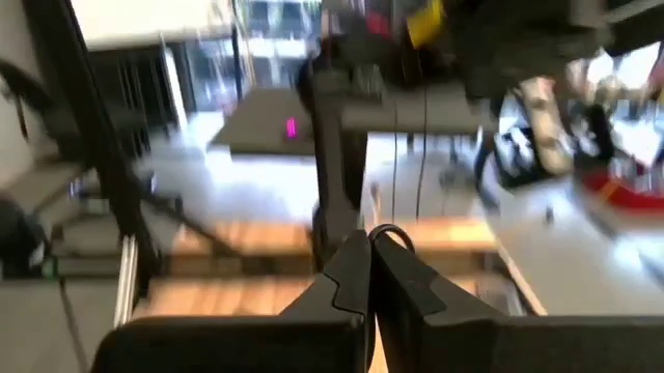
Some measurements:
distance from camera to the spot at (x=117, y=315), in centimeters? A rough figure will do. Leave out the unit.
58

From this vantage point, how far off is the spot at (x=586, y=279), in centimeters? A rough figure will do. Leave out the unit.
179

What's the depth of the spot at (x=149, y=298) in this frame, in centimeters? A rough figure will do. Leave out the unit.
63

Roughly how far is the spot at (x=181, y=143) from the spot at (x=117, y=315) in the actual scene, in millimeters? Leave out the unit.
2647

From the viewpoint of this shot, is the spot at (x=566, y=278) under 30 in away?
no

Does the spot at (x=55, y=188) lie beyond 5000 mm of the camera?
no

